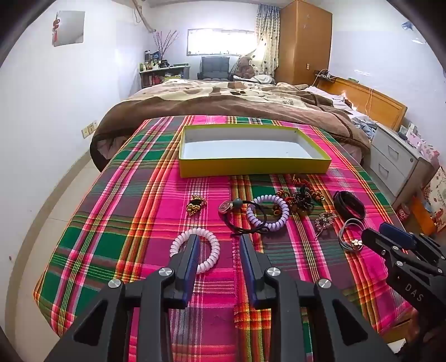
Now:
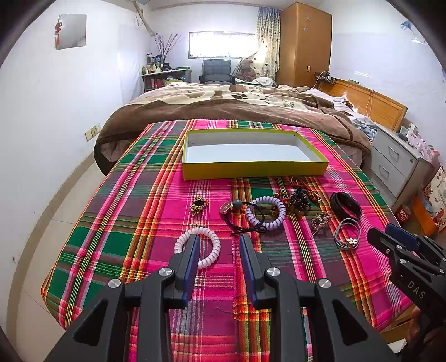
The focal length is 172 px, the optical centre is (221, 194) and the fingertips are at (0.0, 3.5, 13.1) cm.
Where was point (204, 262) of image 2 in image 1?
[202, 266]
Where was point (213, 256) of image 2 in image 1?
[212, 259]
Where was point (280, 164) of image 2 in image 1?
[281, 161]
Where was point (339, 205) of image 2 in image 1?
[343, 205]
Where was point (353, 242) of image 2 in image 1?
[358, 244]
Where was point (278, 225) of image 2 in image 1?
[281, 225]
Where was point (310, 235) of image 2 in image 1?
[314, 237]
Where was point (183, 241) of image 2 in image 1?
[179, 243]
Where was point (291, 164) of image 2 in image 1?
[292, 161]
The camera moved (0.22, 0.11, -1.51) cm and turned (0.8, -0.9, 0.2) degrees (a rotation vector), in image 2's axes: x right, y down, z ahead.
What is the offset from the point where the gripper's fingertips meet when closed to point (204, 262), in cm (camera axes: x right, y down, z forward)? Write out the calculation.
In image 1: (202, 266)
Lens distortion: small
With the camera's turn undone = (202, 266) rotated by (-0.8, 0.9, -0.2) degrees = (205, 269)
Parallax in y = 269 - 262 = 7 px, too small to triangulate
Estimated depth: about 16.9 cm
Right of the camera: about -1.7 cm
Down from the camera: about 7.1 cm
From the fingertips = (right, down, depth) - fingertips = (-1.7, 7.1, 16.9) - (0.0, 3.5, 13.1) = (-1.7, 3.6, 3.8) cm
Would the fingertips close on that exact spot? no
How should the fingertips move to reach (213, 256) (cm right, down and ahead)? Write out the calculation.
In image 1: (212, 259)
Lens distortion: small
With the camera's turn undone = (212, 259) rotated by (-0.8, 0.9, -0.2) degrees = (215, 262)
Parallax in y = 262 - 256 = 6 px, too small to triangulate
Estimated depth: about 17.6 cm
Right of the camera: about -0.8 cm
Down from the camera: about 6.6 cm
From the fingertips = (right, down, depth) - fingertips = (-0.8, 6.6, 17.6) - (0.0, 3.5, 13.1) = (-0.8, 3.1, 4.5) cm
Would the fingertips close on that exact spot? no
